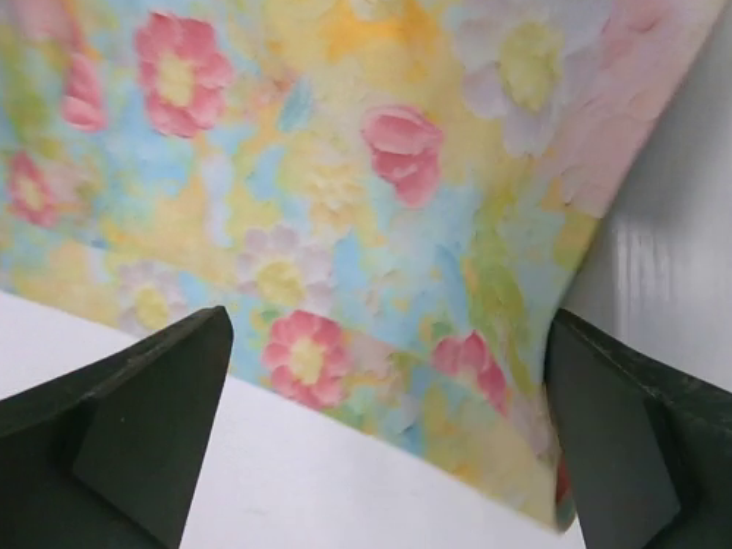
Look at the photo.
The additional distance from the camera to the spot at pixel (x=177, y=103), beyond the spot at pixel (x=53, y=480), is 14.3 cm.
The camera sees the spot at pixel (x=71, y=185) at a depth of 28.3 cm.
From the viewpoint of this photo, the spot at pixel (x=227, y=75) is 20.9 cm away.
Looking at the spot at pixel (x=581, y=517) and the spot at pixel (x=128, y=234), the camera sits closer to the spot at pixel (x=581, y=517).
